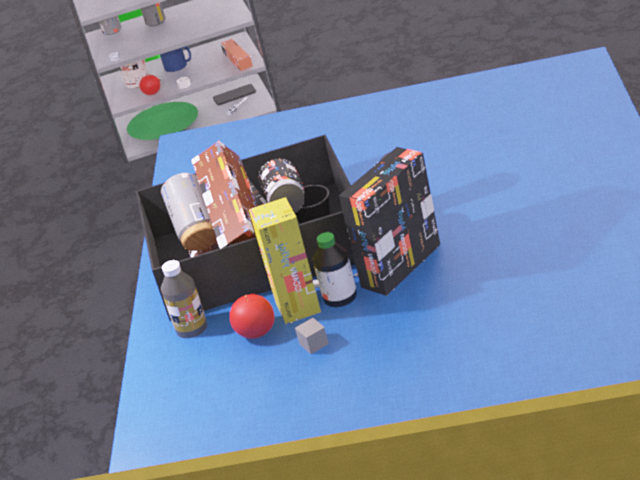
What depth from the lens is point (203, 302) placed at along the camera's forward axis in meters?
2.375

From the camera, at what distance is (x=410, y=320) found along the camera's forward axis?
223.4 centimetres

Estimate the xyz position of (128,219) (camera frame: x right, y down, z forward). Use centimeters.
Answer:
(-58.6, -6.3, 391.0)

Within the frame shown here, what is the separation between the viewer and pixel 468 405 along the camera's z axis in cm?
202.7

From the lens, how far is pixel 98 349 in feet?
11.133

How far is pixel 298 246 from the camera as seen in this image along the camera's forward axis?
7.290 feet

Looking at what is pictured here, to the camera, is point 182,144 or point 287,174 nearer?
point 287,174

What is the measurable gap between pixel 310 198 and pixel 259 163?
142mm

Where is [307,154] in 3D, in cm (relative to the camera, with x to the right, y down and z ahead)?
(-2.5, -17.4, 260.2)

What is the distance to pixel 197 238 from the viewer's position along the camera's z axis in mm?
2389

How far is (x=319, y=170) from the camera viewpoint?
262.8 centimetres

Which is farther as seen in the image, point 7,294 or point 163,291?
point 7,294

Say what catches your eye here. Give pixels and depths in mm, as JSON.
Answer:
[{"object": "block", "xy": [311, 335], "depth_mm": 2198}]

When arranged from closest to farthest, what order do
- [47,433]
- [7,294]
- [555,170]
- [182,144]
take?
[555,170] < [182,144] < [47,433] < [7,294]

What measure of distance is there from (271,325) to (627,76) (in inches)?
83.55

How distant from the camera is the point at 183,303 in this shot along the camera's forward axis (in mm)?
2282

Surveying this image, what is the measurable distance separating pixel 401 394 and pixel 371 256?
293mm

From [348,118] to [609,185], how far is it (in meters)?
0.674
